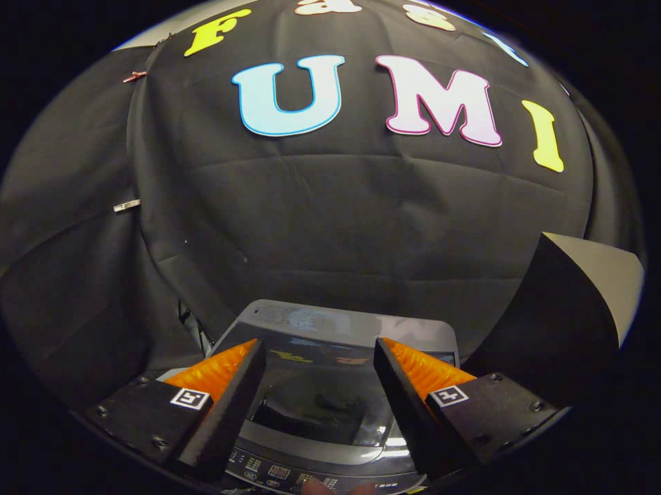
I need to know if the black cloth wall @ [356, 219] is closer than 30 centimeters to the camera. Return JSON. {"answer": false}
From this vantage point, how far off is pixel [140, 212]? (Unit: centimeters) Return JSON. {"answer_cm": 54.7}
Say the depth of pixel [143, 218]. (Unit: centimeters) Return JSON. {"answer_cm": 55.8}
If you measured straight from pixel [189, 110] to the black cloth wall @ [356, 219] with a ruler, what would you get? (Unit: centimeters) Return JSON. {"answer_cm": 60.2}
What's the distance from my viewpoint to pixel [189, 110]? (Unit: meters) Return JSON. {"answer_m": 0.430}
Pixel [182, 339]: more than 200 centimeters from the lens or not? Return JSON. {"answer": false}
